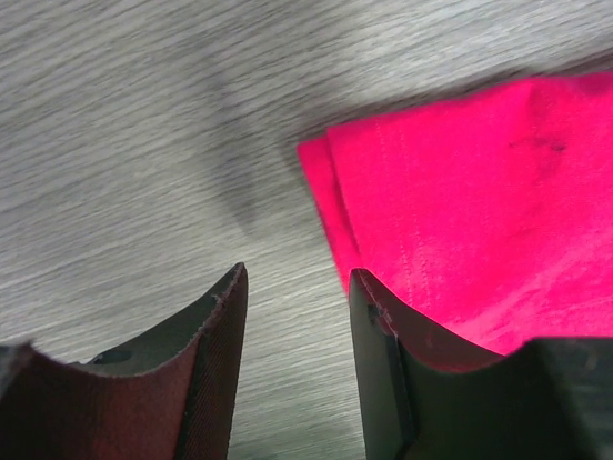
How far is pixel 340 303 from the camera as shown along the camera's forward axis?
0.181 meters

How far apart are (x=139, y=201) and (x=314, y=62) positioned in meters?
0.077

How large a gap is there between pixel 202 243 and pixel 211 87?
5.9 centimetres

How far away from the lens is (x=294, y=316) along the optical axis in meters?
0.184

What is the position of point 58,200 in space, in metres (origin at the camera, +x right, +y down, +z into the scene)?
(-0.088, -0.010, 0.153)

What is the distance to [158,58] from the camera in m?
0.128

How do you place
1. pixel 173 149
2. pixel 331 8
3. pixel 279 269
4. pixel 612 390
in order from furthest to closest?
pixel 279 269
pixel 173 149
pixel 331 8
pixel 612 390

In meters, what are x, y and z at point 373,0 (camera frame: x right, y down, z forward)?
(0.019, -0.065, 0.120)

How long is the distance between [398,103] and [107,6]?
8.9 centimetres

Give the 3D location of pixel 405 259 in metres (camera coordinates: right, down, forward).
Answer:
(0.035, 0.010, 0.156)

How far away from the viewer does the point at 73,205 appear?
0.154m

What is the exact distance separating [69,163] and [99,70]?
3.5 cm

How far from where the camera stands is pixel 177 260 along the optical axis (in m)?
0.168

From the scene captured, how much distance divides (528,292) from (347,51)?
11.4cm

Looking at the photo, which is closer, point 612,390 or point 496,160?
point 612,390

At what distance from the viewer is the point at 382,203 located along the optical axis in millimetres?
144

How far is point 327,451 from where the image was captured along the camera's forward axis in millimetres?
238

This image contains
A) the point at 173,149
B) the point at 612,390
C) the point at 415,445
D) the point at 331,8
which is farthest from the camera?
the point at 173,149

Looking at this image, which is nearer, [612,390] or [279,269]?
[612,390]

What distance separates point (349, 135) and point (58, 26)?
0.295ft

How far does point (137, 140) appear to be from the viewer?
14.2 centimetres

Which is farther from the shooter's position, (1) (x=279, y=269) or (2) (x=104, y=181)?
(1) (x=279, y=269)

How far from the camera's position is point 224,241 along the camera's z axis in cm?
16.4
